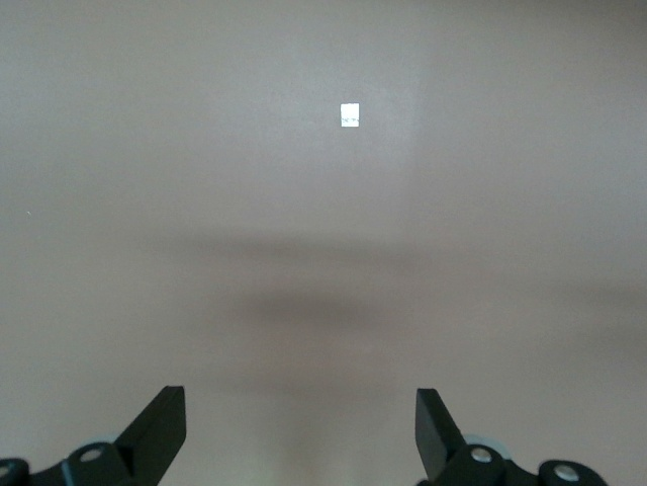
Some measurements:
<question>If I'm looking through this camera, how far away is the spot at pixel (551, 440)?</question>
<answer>Looks like 65.3 centimetres.</answer>
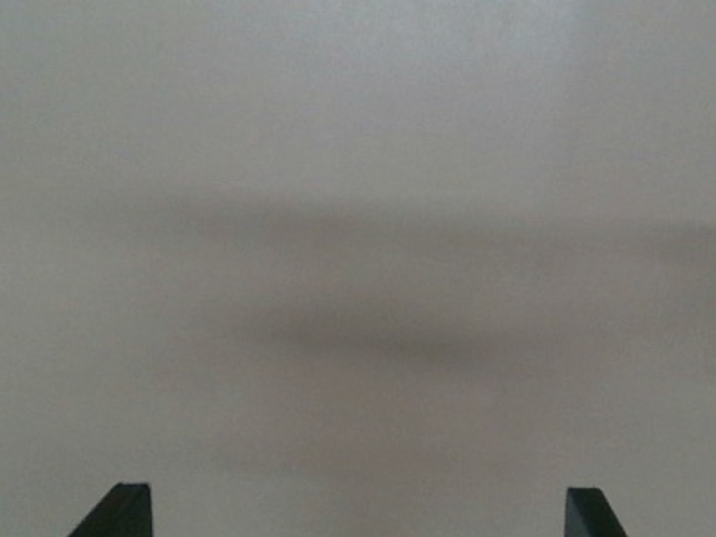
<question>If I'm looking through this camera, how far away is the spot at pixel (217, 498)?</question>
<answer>Looks like 64.7 centimetres.</answer>
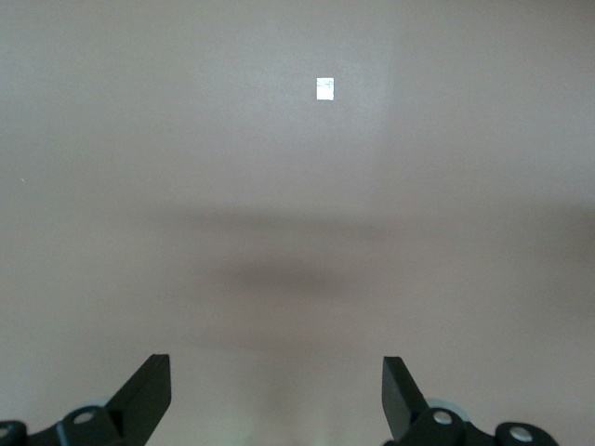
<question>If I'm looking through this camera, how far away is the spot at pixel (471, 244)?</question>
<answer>Looks like 57.6 centimetres.</answer>
